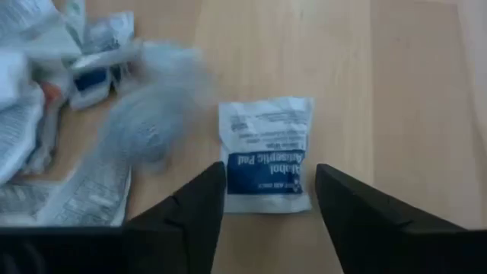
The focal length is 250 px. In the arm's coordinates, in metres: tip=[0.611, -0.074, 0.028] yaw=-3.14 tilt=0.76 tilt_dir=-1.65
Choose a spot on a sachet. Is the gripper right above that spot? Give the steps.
Sachet: at (266, 154)
Where the gripper would land: (266, 178)
Gap right in the picture ≈ 0.000 m
Gap up in the picture ≈ 0.010 m
Picture right, in the arm's axes = (cos(yaw), sin(yaw)) = (cos(-3.14), sin(-3.14)) = (-1.000, -0.002)
Picture up, in the arm's axes = (-sin(yaw), cos(yaw)) = (0.002, -1.000)
Move = gap right × picture right + gap up × picture up = 0.000 × (-1.000, -0.002) + 0.010 × (0.002, -1.000) = (0.000, -0.010) m
Target = tip + move = (0.611, -0.074) + (0.000, -0.010) = (0.611, -0.084) m
Length of the move = √(0.000² + (-0.010)²) = 0.010 m
Lined up (within 0.02 m)? 0.010 < 0.02, so yes
